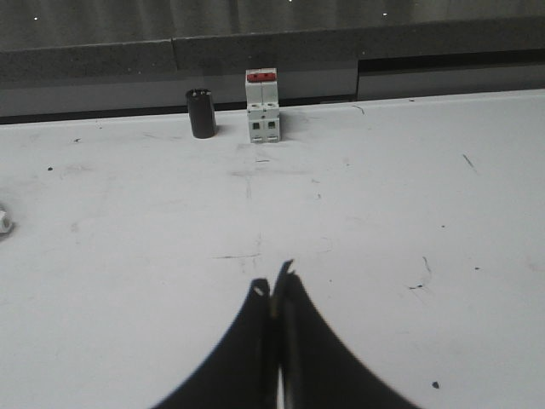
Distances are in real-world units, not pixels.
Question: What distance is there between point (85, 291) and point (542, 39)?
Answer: 0.560m

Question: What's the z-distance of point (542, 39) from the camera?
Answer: 0.501m

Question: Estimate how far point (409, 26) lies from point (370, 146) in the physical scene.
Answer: 0.155m

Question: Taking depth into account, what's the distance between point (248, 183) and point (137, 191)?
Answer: 0.111m

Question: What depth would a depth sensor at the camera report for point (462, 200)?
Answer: 0.378m

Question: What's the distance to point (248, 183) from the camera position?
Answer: 0.422m

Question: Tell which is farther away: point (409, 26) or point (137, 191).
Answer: point (409, 26)

